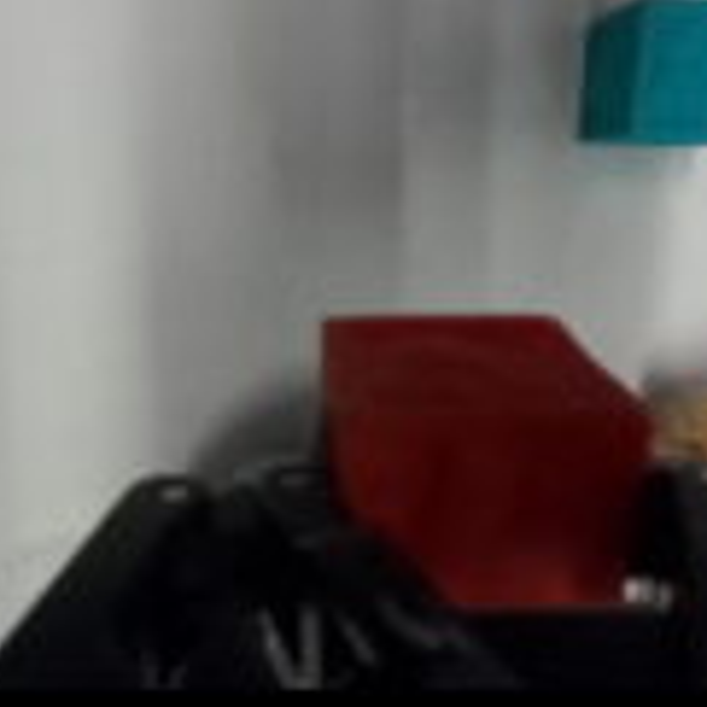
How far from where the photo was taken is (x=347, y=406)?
120 mm

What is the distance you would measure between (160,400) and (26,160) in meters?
0.126

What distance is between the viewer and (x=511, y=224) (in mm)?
341

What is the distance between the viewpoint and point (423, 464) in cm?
11.9

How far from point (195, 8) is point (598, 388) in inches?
10.47

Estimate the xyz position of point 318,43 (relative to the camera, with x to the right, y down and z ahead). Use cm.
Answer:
(-1.6, -14.1, 31.5)

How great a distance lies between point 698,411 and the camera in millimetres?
324

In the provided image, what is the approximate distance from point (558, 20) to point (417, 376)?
0.262m

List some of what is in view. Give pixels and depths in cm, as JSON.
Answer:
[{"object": "teal cube", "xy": [674, 67], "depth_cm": 28.4}]

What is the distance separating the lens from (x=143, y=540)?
0.326 ft

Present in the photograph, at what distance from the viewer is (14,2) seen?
299 mm

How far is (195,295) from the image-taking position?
332 millimetres

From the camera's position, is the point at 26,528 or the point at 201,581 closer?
the point at 201,581

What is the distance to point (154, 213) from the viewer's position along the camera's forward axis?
32.3 cm

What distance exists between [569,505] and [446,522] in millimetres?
21

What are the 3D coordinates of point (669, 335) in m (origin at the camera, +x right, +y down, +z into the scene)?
(0.158, -0.009, 0.360)

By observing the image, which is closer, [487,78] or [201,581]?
[201,581]

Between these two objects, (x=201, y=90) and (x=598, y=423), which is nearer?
(x=598, y=423)
